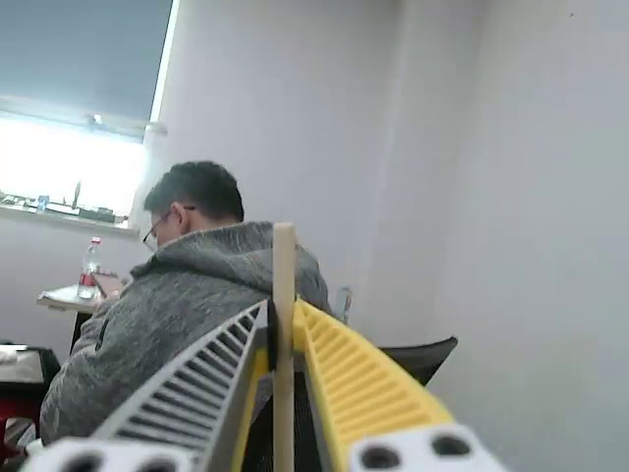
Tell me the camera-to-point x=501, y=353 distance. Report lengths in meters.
1.29 m
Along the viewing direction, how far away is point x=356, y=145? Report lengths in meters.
1.99 m
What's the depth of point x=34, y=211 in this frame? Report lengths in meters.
1.87 m
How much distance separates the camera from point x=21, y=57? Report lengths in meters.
1.79 m
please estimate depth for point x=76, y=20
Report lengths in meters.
1.81 m
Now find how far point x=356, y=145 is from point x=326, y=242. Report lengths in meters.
0.45 m
